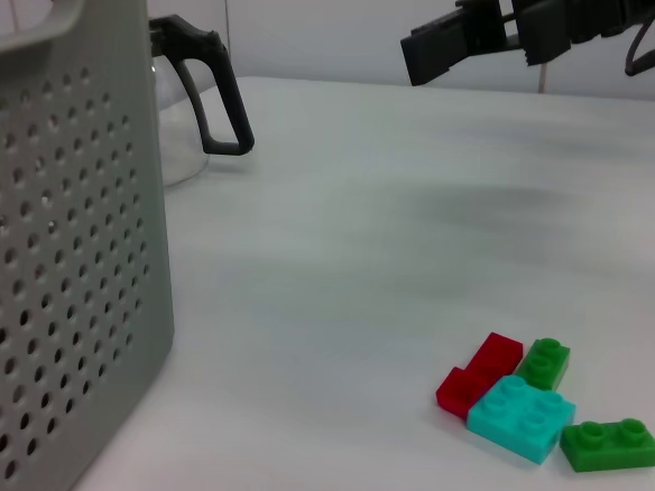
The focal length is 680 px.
Input: Estimate depth: pixel (92, 201). Answer in a sentence.
Output: The depth at pixel (92, 201) is 23.1 cm.
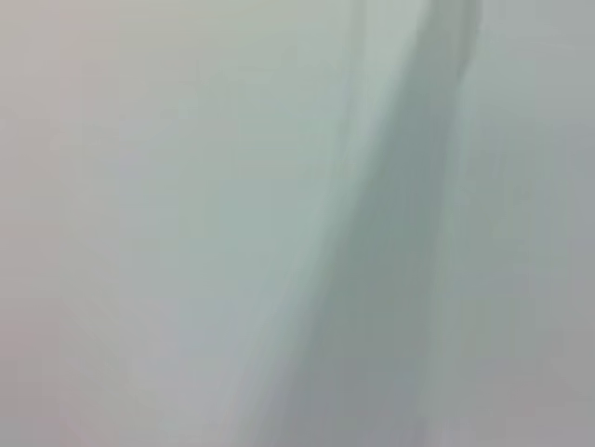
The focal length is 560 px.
Input: Estimate depth: pixel (323, 103). Answer in a sentence.
Output: The depth at pixel (323, 103) is 54.9 cm.
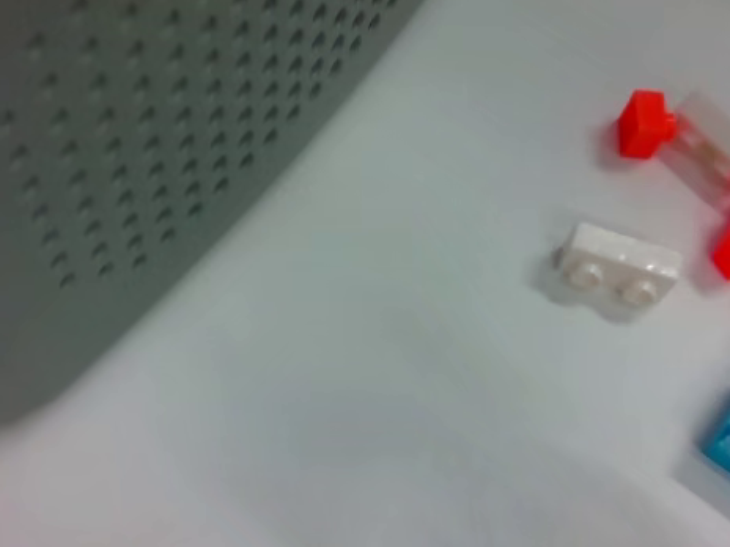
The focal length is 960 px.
Input: Estimate depth: pixel (265, 267). Answer in a sentence.
Output: The depth at pixel (265, 267) is 29.0 cm.
